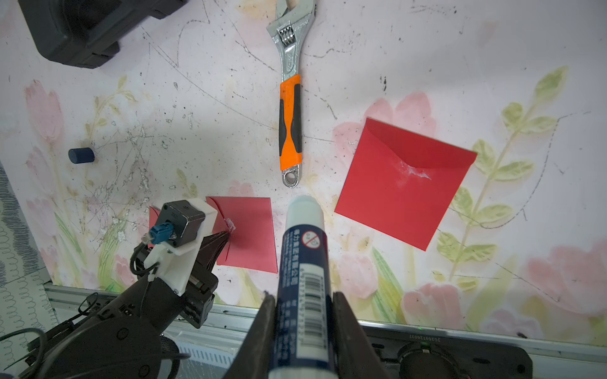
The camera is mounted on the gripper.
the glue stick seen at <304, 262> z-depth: 9.2 centimetres
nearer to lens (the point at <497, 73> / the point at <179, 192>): the point at <497, 73>
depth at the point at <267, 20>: 24.0 centimetres
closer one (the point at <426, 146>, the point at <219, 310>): the point at <426, 146>
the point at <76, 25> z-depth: 26.6 centimetres
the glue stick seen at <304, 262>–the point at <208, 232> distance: 17.2 centimetres
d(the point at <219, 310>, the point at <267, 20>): 41.9 centimetres
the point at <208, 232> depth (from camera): 23.0 centimetres
